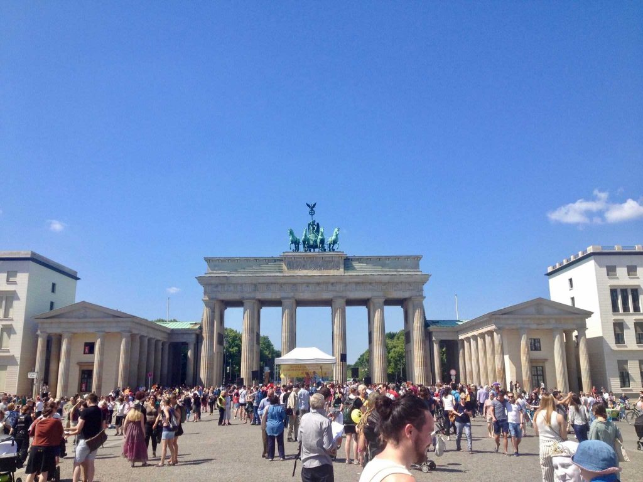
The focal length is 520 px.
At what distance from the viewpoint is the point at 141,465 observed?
50.5 ft

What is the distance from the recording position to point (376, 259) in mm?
62969

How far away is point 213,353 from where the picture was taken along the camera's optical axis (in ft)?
197

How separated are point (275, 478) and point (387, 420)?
10553 mm

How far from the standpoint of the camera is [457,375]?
66750 mm

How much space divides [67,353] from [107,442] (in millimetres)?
36002

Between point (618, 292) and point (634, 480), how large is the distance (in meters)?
48.1

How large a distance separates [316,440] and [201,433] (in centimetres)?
1775

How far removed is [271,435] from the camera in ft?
50.3

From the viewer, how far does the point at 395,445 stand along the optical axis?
356cm

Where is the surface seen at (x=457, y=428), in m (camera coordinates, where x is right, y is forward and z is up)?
(4.54, 17.22, -6.26)

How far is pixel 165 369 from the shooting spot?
6381 centimetres

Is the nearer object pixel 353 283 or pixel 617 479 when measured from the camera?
pixel 617 479

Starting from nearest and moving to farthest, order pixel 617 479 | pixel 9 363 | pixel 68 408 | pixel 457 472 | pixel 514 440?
pixel 617 479 < pixel 457 472 < pixel 514 440 < pixel 68 408 < pixel 9 363

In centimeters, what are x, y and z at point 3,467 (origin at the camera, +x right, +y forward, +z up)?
(-669, 1084, -477)

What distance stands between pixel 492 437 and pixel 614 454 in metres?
17.5

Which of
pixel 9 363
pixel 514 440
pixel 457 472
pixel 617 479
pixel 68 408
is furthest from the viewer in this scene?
pixel 9 363

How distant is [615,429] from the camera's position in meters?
10.6

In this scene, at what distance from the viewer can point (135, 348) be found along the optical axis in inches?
2167

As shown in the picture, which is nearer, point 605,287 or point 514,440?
point 514,440

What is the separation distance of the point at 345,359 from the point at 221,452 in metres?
40.4

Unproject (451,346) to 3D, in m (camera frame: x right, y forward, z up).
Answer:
(16.98, 67.19, -13.79)
